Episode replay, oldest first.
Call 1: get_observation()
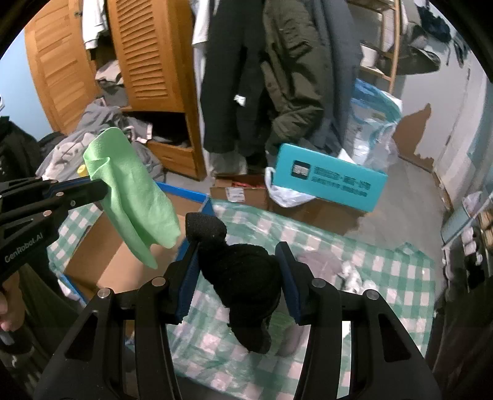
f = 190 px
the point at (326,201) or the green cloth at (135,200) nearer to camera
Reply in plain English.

The green cloth at (135,200) is the nearer one.

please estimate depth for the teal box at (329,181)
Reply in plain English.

505 mm.

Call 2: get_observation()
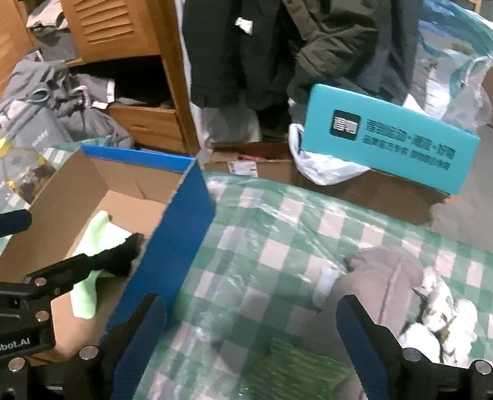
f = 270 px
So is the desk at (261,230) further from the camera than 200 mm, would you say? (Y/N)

Y

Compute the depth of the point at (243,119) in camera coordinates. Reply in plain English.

834 mm, roughly.

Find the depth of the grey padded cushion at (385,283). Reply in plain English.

I'd estimate 248 mm.

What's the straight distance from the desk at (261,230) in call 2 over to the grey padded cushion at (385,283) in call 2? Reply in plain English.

I get 170 mm.

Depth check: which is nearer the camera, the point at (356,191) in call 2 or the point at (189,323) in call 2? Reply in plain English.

It's the point at (189,323) in call 2.

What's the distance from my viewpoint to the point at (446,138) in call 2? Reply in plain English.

Looks like 393 mm.

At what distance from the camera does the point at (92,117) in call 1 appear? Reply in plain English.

It's 686 mm away.

